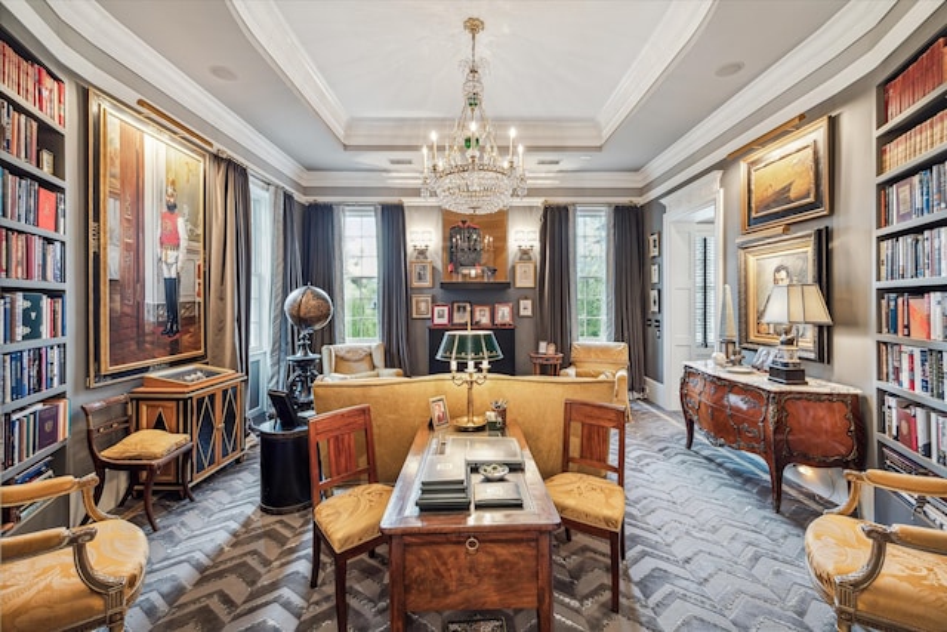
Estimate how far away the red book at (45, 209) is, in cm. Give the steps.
Edge pixels: (47, 189), (46, 230)
True span ≈ 25.1 cm
Span in the image = √((47 − 46)² + (230 − 189)²) = 41 px
Focal length ≈ 390 px
Distance = focal length × true span / span in the image = 390 × 25.1 / 41 = 238.8 cm
